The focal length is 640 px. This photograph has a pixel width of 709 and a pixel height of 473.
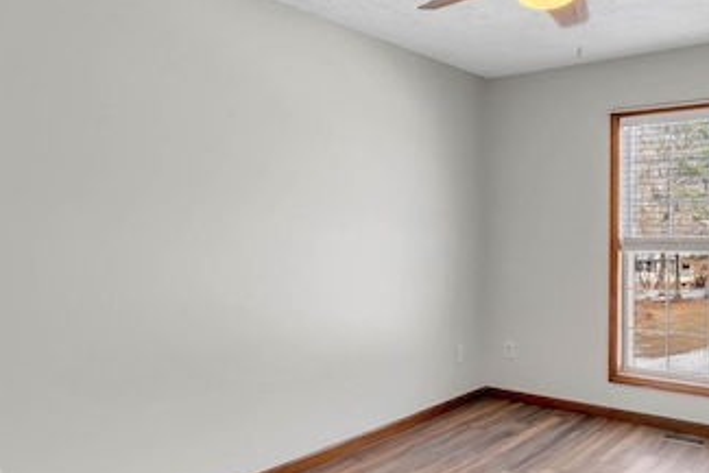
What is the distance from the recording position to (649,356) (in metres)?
4.07

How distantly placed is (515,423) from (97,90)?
3.14 metres

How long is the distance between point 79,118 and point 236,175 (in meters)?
0.73

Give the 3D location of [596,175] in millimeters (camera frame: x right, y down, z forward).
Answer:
(1681, -422, 4198)

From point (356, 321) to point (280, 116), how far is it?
1.26 m

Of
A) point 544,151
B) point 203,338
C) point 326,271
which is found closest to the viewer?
point 203,338

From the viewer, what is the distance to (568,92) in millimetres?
4333

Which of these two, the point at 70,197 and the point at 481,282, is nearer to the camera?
the point at 70,197

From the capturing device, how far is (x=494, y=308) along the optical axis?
477cm

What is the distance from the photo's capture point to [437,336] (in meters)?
4.41

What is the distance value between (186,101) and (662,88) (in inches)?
113

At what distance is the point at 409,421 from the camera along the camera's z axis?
4.15 metres

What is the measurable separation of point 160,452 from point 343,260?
1384mm

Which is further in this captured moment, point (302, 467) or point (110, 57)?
point (302, 467)

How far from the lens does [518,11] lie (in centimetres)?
328

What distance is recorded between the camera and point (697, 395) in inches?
147

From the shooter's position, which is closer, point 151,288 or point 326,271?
point 151,288

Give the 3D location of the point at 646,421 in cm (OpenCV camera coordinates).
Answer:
(194, 123, 394)

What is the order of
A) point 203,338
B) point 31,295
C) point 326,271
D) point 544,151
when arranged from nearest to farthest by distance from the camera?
point 31,295, point 203,338, point 326,271, point 544,151

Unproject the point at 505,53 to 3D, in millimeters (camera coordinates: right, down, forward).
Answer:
(999, -1196, 4082)

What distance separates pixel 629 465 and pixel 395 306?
1.67m

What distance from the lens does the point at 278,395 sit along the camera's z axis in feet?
11.0

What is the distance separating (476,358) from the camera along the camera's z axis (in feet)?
15.6
